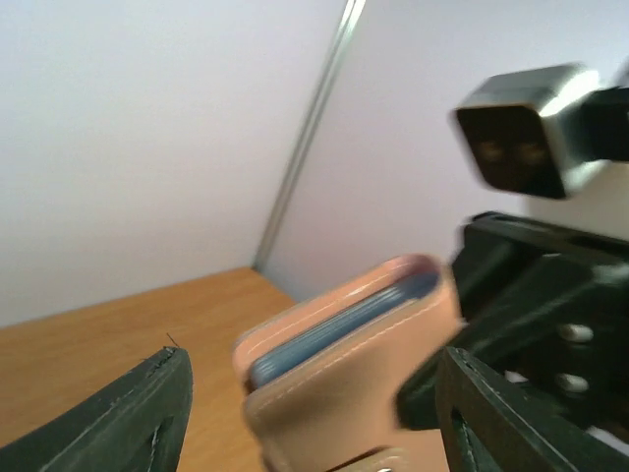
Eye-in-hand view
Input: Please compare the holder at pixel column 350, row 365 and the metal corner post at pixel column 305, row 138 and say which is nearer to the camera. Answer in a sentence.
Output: I'd say the holder.
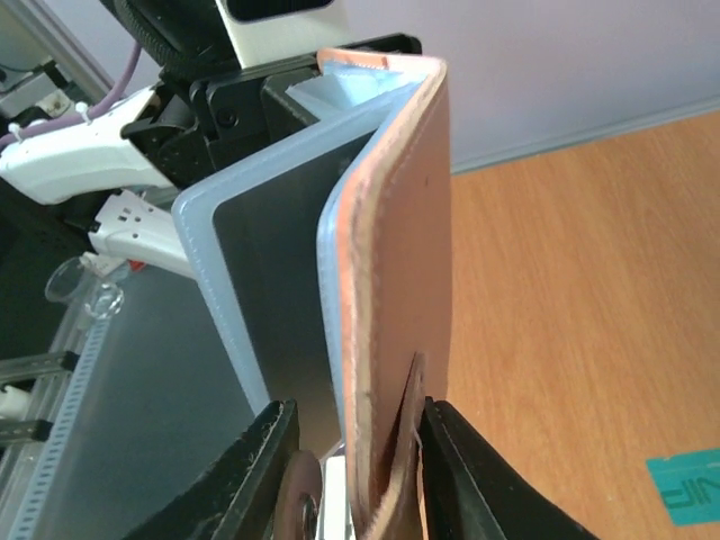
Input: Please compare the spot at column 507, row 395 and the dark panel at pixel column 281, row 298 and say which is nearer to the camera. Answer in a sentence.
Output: I'd say the dark panel at pixel column 281, row 298.
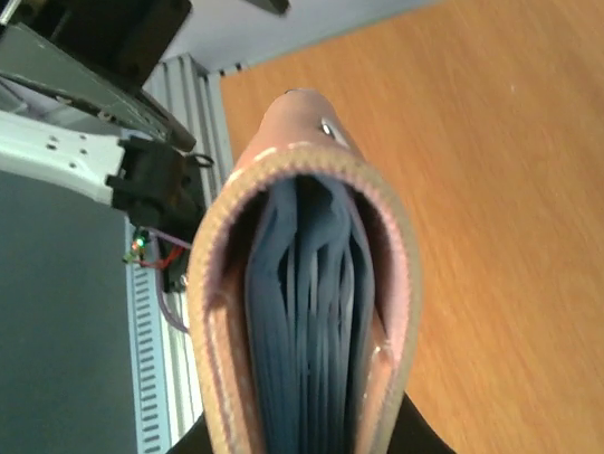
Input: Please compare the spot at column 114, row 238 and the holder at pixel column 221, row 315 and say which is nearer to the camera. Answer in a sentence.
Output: I'd say the holder at pixel column 221, row 315.
